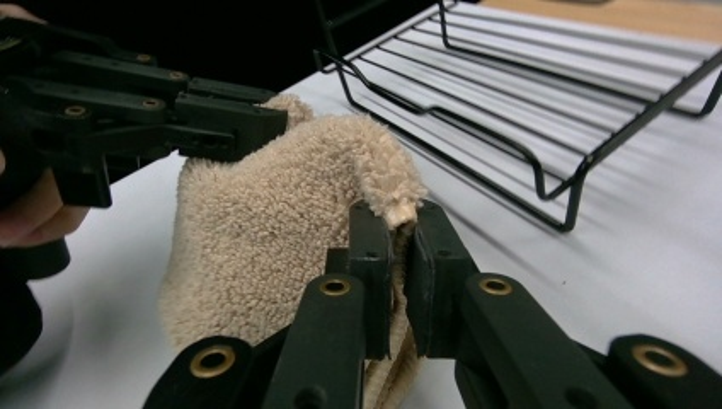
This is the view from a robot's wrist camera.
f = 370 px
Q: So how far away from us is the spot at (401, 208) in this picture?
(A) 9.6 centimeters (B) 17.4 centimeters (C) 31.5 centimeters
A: (A)
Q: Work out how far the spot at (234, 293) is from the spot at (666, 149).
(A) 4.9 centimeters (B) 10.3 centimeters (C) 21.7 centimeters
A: (C)
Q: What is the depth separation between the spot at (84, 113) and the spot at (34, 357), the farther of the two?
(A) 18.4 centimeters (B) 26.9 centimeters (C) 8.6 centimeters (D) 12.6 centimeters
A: (C)
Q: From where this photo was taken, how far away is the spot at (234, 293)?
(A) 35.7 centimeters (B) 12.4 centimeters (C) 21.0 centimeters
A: (B)
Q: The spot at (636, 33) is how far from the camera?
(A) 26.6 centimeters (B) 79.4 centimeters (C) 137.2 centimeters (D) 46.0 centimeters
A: (A)
